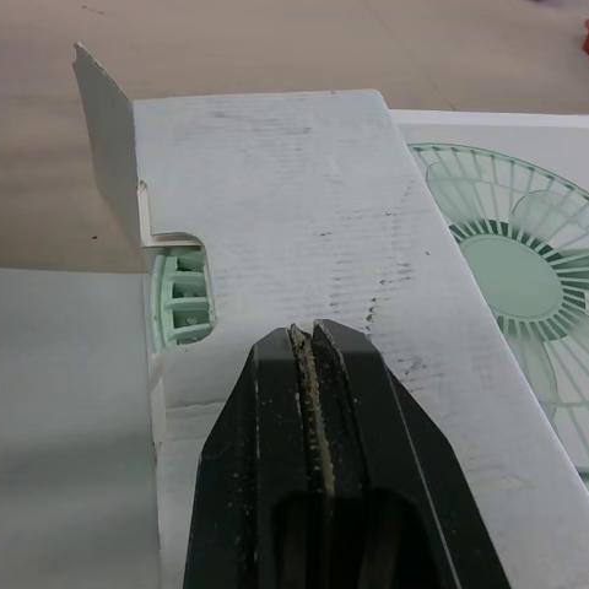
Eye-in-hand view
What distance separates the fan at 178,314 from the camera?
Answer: Around 11 cm.
